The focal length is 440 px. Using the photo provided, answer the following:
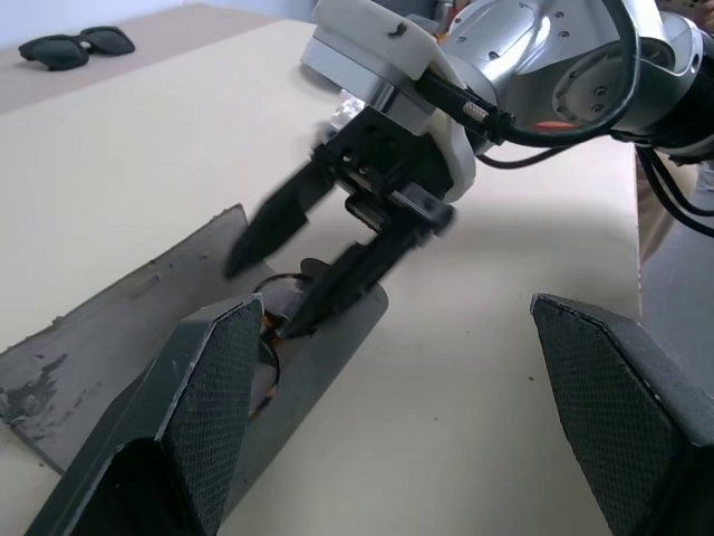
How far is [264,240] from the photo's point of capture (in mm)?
228

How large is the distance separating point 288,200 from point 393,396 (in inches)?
4.39

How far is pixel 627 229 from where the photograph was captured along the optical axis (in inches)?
13.98

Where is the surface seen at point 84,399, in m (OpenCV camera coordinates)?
(-0.124, 0.058, 0.199)

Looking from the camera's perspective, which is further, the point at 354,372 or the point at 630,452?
the point at 354,372

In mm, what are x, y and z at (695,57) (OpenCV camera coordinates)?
(169, -106, 217)

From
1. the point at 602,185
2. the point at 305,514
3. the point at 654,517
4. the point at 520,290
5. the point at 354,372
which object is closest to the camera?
the point at 654,517

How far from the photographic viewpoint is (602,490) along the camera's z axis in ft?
0.24

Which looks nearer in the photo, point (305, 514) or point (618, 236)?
point (305, 514)

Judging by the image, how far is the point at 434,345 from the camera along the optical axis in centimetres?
24.6

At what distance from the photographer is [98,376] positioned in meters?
0.20

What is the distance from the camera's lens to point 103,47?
578 millimetres

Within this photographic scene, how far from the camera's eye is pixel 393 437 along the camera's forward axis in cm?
20.4

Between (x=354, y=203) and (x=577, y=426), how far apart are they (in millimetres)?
167

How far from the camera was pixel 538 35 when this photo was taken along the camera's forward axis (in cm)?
21.1

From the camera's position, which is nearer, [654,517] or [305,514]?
[654,517]

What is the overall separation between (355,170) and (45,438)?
0.585 feet

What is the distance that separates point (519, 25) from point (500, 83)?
0.03 metres

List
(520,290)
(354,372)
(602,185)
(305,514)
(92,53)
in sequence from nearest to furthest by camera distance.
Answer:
1. (305,514)
2. (354,372)
3. (520,290)
4. (602,185)
5. (92,53)

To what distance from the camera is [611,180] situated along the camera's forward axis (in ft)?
1.36

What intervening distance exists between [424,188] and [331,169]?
0.05 meters

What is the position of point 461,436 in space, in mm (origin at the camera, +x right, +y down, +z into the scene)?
(49, 78, 207)

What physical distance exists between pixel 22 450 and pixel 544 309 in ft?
0.69
